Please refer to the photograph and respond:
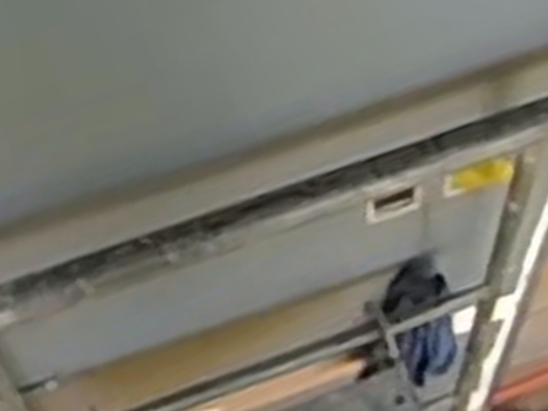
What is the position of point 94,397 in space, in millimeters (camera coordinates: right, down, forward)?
(-237, 256, 1858)

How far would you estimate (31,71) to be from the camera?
1.509 meters

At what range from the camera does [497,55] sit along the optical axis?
1542 millimetres

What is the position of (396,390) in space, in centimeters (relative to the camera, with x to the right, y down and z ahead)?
(15.0, 22.7, 169.5)

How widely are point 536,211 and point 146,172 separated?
503 millimetres

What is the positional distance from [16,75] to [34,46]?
3.6cm

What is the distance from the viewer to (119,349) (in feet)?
5.993

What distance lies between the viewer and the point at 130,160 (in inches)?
62.20

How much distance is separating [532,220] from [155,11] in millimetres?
558

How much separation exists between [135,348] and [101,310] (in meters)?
0.076

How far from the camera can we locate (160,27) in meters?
1.546

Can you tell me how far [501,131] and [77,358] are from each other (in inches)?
28.19

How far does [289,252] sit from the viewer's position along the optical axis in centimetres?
177.0

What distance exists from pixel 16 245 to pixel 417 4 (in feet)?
1.652

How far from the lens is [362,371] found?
6.700 ft

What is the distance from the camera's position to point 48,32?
1.504 m

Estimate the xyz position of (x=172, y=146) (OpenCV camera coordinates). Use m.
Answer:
(-0.114, -0.067, 1.598)

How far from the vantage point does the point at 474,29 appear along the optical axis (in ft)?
4.998
